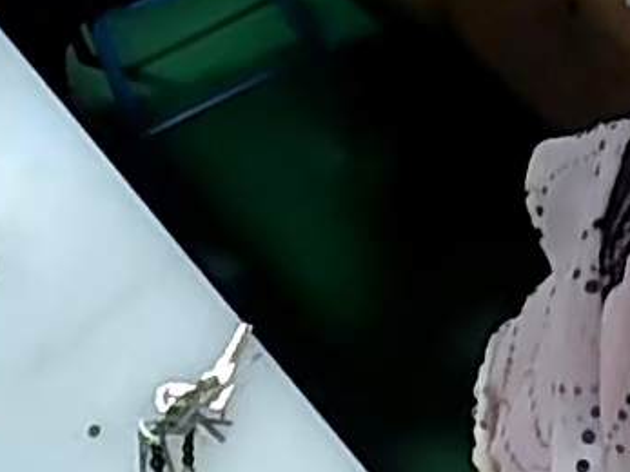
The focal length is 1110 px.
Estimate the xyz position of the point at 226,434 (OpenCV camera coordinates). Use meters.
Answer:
(-0.052, 0.120, 0.694)

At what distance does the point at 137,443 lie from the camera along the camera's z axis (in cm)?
70.4

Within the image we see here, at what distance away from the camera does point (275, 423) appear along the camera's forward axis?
69.2 centimetres

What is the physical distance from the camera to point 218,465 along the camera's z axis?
2.252 ft

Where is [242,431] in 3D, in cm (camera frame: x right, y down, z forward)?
(-4.2, 11.8, 69.3)

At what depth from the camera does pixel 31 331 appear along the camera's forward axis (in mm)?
768

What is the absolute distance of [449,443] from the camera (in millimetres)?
1466

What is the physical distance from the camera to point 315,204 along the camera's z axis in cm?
187.0

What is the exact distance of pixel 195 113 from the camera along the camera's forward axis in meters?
1.756

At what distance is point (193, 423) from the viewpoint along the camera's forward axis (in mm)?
700

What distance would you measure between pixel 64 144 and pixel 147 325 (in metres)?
0.166

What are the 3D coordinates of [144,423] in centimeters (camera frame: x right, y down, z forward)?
(-10.1, 11.4, 70.8)

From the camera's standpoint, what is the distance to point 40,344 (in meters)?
0.763
